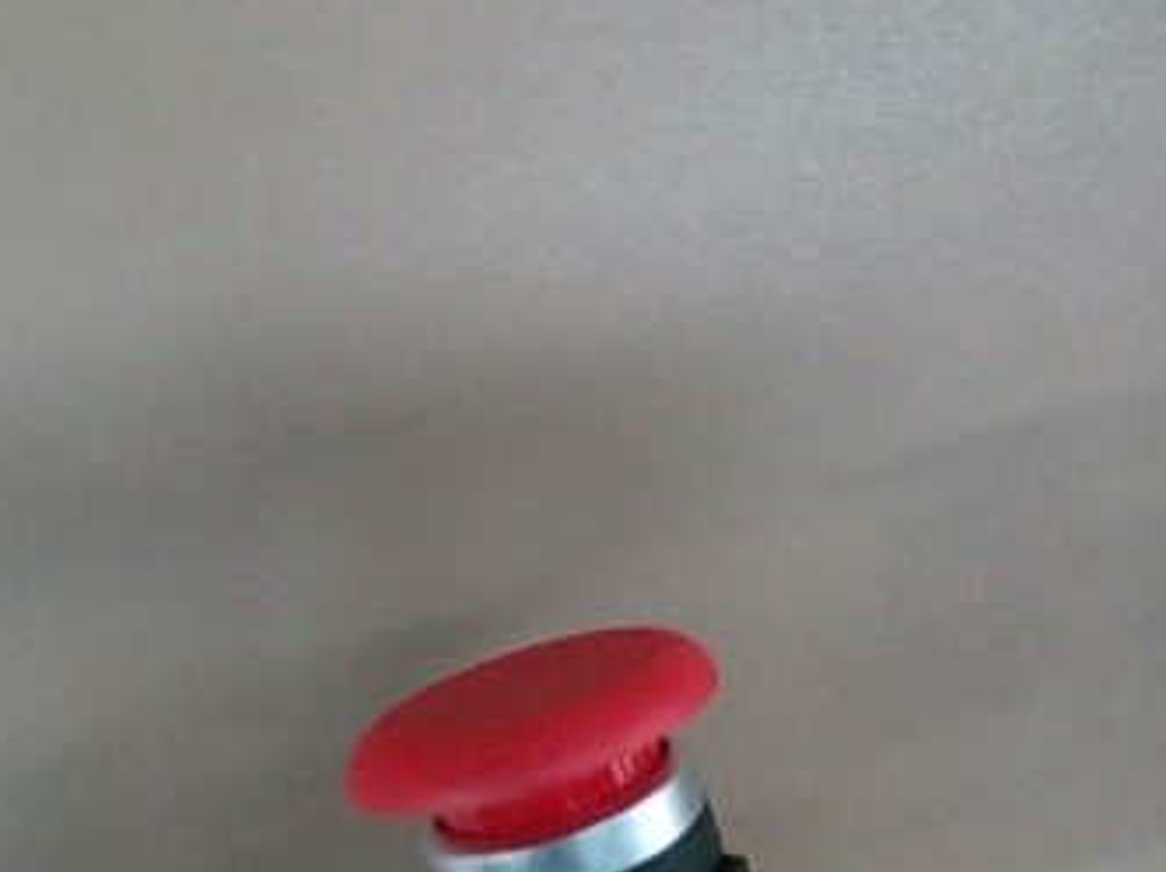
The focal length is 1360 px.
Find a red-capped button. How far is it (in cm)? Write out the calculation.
Location: (519, 751)
Edges: (368, 812), (716, 672)
Size in the image = sqrt((716 - 368)^2 + (812 - 672)^2) = 375 px
Physical size ≈ 3.9 cm
Distance = focal length * physical size / size in the image = 1360 * 3.9 / 375 = 14.1 cm
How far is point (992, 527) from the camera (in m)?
0.222
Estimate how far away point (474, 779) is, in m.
0.132
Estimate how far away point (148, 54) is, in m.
0.199
